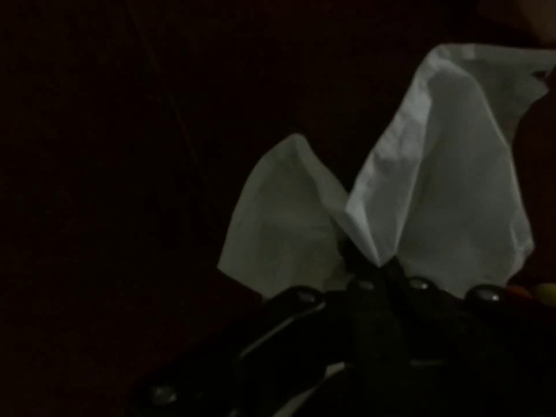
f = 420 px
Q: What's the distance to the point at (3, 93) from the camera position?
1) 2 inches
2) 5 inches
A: 2
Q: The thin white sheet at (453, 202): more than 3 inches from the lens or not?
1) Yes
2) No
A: 1
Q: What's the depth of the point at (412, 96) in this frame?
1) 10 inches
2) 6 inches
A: 2
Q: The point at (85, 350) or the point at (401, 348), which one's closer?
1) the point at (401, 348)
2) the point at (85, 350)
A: 1
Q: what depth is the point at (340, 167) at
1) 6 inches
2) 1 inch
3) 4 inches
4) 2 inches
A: 1
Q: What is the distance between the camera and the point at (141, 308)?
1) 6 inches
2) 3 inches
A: 1
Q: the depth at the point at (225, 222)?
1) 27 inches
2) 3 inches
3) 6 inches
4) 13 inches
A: 3
